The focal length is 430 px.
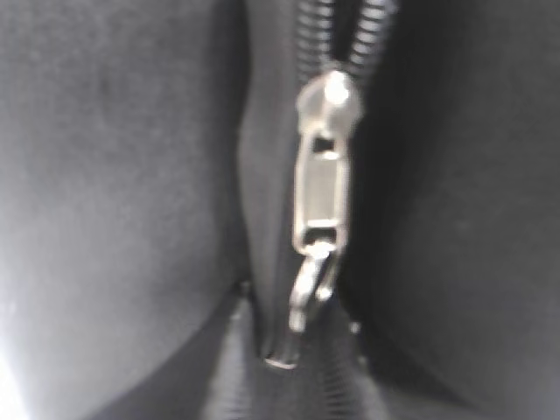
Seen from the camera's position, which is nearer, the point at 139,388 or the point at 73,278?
the point at 139,388

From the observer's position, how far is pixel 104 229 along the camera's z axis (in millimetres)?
109

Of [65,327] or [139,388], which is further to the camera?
[65,327]

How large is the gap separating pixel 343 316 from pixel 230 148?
0.159 feet

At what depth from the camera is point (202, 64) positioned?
0.321ft

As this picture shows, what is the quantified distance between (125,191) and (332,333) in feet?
0.200

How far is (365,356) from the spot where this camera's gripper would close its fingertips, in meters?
0.037

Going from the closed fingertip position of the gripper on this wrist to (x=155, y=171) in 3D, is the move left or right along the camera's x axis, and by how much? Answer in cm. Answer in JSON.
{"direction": "left", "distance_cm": 3.3}

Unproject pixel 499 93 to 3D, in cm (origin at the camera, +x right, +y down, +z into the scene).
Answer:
(4.2, -2.0, 8.4)

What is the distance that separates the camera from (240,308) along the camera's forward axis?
103 mm

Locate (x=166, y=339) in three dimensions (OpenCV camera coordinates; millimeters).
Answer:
(-33, 40, 122)

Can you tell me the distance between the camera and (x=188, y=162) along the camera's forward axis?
10.6cm

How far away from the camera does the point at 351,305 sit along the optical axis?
0.332 feet

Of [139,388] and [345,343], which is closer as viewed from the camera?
[139,388]

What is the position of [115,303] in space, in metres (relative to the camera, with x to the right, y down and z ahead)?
(-0.045, 0.028, 0.116)

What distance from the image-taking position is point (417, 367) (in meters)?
0.078

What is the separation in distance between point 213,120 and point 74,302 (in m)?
0.061

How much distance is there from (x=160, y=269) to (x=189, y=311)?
0.050 feet

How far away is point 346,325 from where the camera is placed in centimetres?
9.8

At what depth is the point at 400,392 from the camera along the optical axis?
6.9 cm

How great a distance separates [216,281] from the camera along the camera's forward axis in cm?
11.8

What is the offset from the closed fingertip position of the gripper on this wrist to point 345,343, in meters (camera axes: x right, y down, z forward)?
(0.012, 0.000, -0.023)

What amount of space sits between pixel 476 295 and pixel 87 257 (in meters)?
0.095
